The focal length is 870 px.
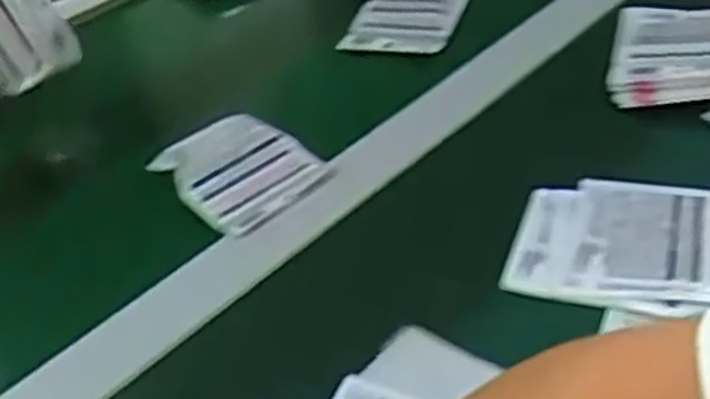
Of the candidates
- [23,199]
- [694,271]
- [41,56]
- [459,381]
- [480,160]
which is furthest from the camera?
[23,199]

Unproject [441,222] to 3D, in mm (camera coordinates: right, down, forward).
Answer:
(63, 17, 631)

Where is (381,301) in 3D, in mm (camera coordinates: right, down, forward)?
(18, 71, 597)

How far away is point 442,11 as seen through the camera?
0.818 m

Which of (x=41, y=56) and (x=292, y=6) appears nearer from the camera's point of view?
(x=41, y=56)

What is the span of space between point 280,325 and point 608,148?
0.907 ft

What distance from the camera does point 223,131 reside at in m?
0.674

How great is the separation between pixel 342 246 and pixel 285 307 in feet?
0.197

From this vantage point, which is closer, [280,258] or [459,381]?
[459,381]

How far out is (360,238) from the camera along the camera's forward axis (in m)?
0.612

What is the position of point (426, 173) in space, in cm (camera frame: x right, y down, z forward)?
(5.3, -1.9, 63.8)

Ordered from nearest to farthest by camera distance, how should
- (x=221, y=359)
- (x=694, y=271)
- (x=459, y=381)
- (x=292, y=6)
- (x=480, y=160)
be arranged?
(x=459, y=381)
(x=694, y=271)
(x=221, y=359)
(x=480, y=160)
(x=292, y=6)

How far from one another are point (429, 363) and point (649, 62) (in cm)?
33.6

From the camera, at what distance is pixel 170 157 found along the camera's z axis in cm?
66.0

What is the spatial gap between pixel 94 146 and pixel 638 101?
20.09 inches

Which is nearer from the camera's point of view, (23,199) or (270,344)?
(270,344)

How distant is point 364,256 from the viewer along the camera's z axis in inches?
23.92

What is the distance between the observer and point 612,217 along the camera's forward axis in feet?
1.876

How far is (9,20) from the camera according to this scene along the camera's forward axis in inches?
30.33

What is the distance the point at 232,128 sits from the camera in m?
0.675

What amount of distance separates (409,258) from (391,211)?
3.6 centimetres

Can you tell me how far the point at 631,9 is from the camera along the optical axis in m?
0.784

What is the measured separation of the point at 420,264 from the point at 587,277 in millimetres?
128
